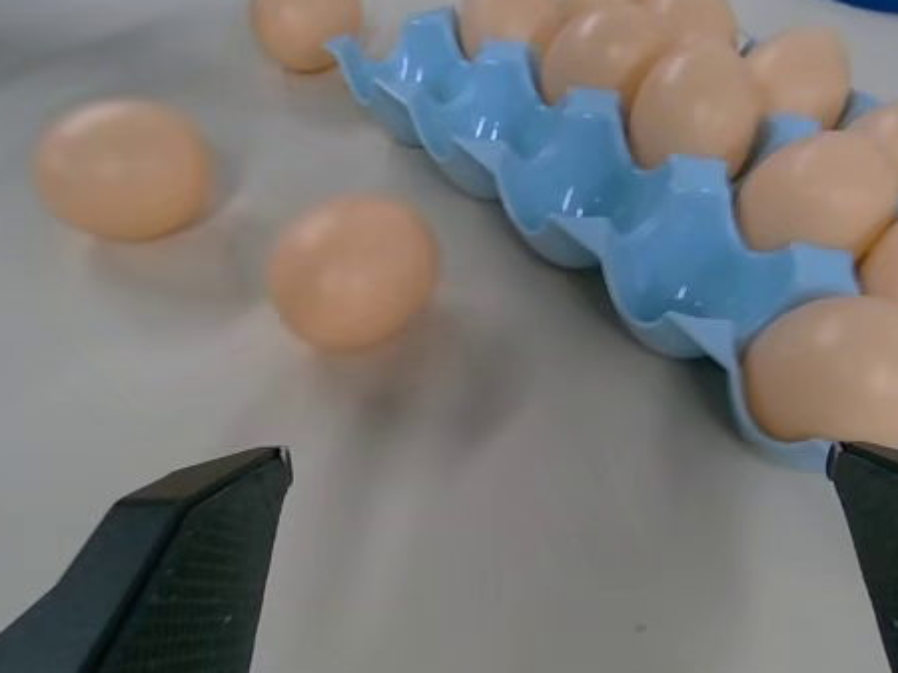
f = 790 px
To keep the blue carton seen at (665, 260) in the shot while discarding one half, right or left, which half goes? left
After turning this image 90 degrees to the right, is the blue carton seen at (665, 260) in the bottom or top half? bottom
